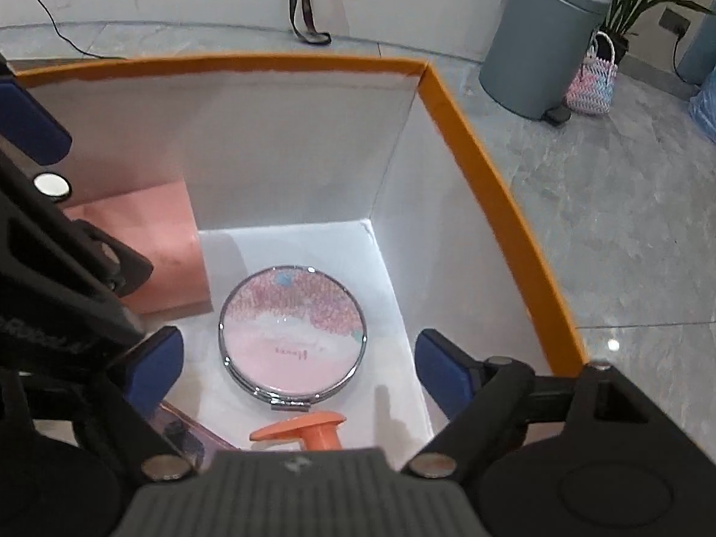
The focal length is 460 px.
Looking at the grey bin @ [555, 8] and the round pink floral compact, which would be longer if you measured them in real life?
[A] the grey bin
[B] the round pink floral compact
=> A
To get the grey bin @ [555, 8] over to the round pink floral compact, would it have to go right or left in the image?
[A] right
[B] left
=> B
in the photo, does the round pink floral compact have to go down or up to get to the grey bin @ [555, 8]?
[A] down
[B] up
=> B
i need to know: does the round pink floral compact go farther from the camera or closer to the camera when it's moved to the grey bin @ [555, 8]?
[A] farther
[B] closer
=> A
